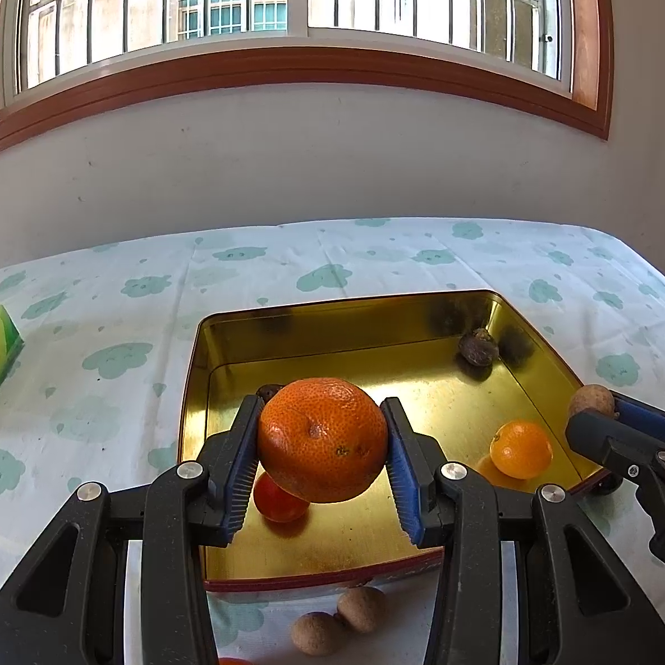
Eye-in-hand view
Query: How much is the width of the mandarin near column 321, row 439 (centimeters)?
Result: ~4.0 cm
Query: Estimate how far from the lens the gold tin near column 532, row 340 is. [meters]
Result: ~0.220 m
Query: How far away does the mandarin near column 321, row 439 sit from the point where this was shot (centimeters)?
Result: ~9.4 cm
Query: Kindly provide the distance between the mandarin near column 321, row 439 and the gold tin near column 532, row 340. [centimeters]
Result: ~20.2 cm
